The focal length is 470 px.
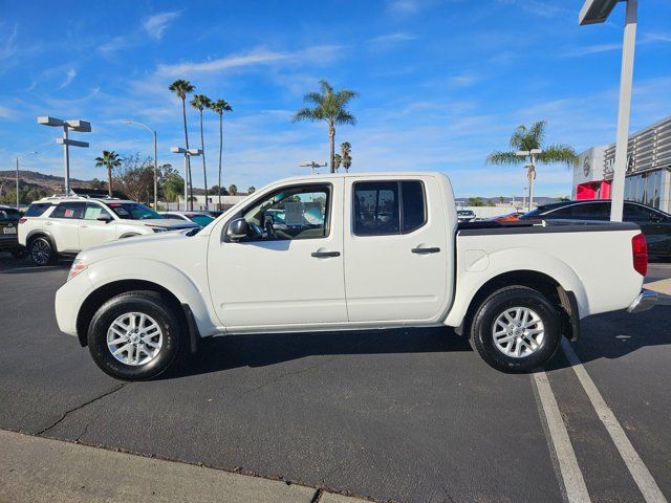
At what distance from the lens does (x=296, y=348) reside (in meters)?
5.30

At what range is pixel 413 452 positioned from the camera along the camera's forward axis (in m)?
3.11

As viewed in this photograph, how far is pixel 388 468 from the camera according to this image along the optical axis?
2.91m

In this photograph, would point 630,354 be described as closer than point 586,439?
No

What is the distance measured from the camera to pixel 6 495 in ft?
8.73

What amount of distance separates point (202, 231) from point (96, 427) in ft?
5.95

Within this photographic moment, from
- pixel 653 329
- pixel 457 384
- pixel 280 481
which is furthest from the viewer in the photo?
pixel 653 329

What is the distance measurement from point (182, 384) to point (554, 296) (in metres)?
3.69

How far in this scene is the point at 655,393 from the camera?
155 inches

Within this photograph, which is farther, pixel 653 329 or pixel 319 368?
pixel 653 329

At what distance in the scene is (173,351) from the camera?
4.29 m

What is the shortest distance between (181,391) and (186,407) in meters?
0.34

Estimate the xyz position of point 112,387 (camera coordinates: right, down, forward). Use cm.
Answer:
(-199, 122, 423)

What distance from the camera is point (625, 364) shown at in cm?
465

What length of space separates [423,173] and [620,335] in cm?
325

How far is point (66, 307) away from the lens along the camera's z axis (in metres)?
4.29

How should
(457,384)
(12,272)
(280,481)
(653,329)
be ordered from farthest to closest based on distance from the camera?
(12,272) > (653,329) > (457,384) > (280,481)

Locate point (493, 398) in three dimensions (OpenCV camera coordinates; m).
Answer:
(1.30, 1.21, 3.89)

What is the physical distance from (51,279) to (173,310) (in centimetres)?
730

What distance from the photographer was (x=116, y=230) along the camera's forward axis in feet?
37.2

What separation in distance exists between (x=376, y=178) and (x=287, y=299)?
55.9 inches

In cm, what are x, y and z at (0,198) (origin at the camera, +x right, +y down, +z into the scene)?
(-4400, -696, 6203)

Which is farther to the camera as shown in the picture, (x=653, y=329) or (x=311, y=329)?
(x=653, y=329)
